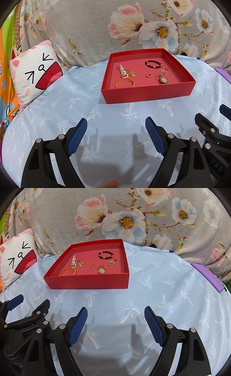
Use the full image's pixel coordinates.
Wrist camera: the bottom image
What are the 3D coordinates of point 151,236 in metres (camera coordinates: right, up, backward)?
(0.188, 0.255, -0.395)

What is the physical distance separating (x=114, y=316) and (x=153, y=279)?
165mm

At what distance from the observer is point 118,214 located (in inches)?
12.45

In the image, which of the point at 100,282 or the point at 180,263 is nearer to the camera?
the point at 100,282

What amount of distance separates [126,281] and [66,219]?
1.488 ft

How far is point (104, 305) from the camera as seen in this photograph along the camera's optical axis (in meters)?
0.187

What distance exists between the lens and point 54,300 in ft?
0.631

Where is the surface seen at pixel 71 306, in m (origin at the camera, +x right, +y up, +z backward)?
(-0.104, -0.047, -0.183)

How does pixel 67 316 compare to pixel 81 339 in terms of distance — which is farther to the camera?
pixel 67 316

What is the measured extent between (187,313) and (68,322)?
235mm

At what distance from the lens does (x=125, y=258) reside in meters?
0.250

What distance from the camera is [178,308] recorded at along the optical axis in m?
0.170

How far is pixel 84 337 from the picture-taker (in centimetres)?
13.0

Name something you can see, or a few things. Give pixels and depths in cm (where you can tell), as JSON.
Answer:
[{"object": "red tray", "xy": [89, 282], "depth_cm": 20.5}, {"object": "purple book", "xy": [207, 277]}, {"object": "dark bead bracelet", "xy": [105, 254]}, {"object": "gold watch", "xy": [101, 270], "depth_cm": 25.5}, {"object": "gold bangle", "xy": [68, 271]}]

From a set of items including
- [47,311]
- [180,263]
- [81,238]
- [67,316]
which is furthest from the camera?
[81,238]

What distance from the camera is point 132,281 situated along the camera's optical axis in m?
0.246

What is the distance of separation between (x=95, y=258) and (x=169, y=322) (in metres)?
0.322

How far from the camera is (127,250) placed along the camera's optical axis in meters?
0.369
